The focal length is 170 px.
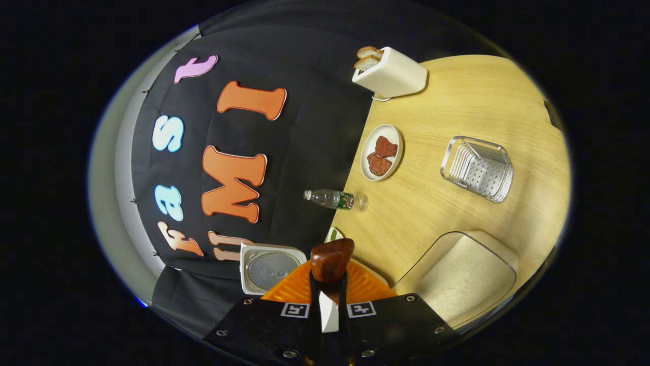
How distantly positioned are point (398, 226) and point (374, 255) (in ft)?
0.493

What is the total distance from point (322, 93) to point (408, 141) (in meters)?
0.439

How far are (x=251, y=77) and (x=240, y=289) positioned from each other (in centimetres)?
139.3

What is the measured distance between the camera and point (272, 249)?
0.447 metres

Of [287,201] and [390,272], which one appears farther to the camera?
[287,201]

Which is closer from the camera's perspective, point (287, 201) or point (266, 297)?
point (266, 297)

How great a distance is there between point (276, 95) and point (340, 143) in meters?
0.370

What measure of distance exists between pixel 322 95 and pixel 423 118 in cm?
44.5

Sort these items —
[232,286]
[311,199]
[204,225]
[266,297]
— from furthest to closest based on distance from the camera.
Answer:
[232,286] > [204,225] > [311,199] > [266,297]

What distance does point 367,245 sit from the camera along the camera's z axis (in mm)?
504

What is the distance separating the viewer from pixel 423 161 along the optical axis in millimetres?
337

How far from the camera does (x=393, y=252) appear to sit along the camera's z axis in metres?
0.376

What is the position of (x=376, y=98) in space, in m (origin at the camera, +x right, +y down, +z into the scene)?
(0.210, -0.430, 0.580)

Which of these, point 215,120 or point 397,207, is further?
point 215,120

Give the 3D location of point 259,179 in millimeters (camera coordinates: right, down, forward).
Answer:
(-293, -37, 661)

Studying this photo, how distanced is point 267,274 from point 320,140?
2.024ft

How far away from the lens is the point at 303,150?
2.190 feet

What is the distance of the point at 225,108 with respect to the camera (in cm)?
50.7

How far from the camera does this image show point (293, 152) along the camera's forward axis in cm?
66.2

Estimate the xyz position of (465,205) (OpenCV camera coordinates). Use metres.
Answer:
(0.253, 0.038, 0.214)

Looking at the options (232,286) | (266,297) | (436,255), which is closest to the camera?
(266,297)

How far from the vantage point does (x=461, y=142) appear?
0.226 meters

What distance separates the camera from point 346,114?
647 millimetres
